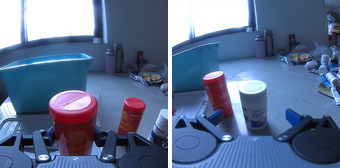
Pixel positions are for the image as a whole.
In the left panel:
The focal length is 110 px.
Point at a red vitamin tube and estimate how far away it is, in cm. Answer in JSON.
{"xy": [73, 115], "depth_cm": 8.9}
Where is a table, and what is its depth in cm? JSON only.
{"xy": [113, 89], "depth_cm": 52.7}
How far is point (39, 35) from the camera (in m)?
0.862
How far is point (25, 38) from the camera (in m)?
0.799
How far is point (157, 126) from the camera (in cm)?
19.1
